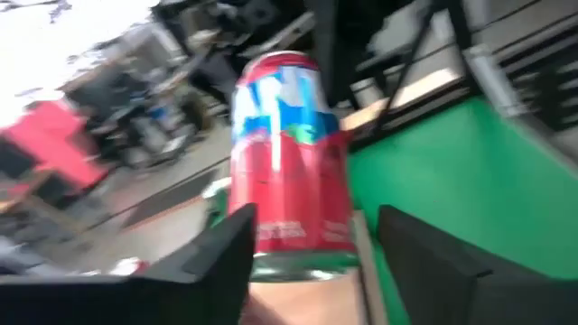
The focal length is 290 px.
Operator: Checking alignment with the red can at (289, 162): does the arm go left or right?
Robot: Left.
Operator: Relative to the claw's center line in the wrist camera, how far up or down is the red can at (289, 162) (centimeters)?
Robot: Up: 1.2 cm.
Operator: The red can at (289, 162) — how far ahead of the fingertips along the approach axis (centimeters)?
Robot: 2.5 cm.
